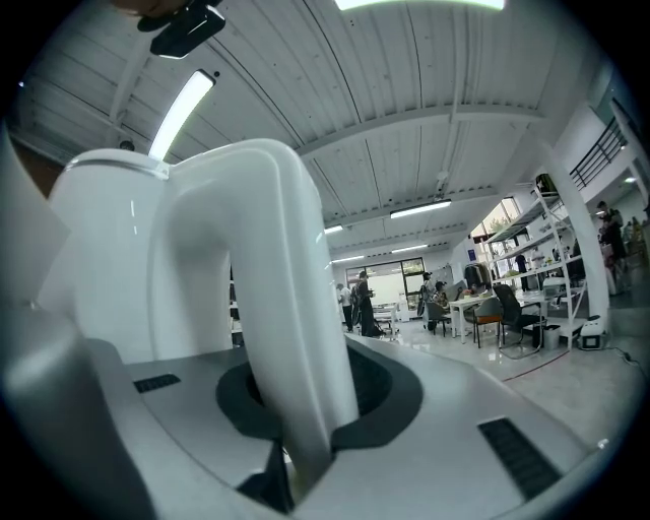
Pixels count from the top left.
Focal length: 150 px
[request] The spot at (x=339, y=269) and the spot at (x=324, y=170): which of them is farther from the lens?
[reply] Between the spot at (x=339, y=269) and the spot at (x=324, y=170), the more distant from the lens is the spot at (x=339, y=269).
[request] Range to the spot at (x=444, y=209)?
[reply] The spot at (x=444, y=209) has a depth from the camera of 3.24 m.
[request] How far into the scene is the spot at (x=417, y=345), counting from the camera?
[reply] From the viewpoint of this photo, the spot at (x=417, y=345) is 2.66 m away.
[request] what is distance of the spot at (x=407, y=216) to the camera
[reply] The image puts the spot at (x=407, y=216) at a depth of 3.61 m.
